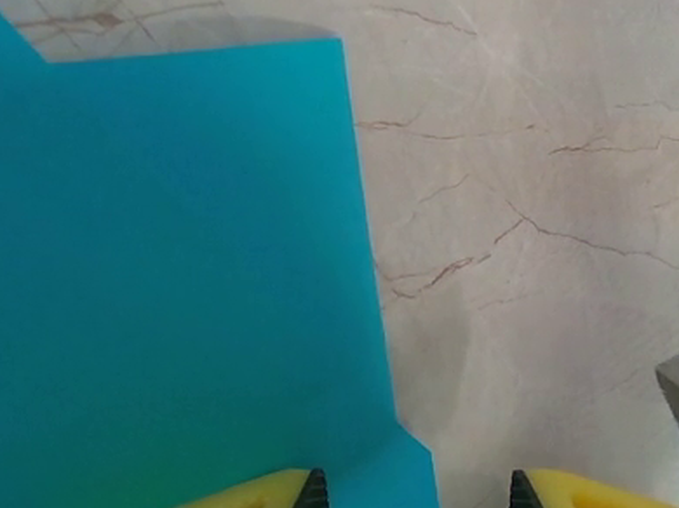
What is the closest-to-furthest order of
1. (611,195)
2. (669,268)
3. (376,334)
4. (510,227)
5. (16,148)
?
(16,148) < (376,334) < (510,227) < (611,195) < (669,268)

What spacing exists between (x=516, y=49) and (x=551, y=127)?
19 millimetres

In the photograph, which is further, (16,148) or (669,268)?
(669,268)

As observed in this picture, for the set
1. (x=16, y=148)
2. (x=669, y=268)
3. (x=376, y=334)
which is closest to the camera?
(x=16, y=148)

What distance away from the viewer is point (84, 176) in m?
0.074

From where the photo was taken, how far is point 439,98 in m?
0.109

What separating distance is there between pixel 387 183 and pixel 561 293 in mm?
58

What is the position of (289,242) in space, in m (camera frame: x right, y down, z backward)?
(-0.006, -0.002, -0.091)

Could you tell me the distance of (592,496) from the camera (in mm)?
76

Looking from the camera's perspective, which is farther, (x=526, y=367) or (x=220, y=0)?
(x=526, y=367)

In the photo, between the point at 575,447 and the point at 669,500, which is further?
the point at 669,500

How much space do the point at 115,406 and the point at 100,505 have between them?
0.037 ft

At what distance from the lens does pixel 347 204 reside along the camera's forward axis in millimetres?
97

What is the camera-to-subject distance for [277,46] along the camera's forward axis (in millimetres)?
86

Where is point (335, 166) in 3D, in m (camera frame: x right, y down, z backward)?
(0.000, -0.012, -0.094)

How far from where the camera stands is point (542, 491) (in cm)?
7.7

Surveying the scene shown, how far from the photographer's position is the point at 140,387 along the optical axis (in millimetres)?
80

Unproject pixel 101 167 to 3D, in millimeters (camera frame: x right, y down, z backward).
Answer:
(-25, -9, -74)

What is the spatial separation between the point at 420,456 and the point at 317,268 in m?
0.039

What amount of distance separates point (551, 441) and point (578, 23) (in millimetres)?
89

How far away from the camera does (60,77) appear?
7.1cm

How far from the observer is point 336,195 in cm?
9.5
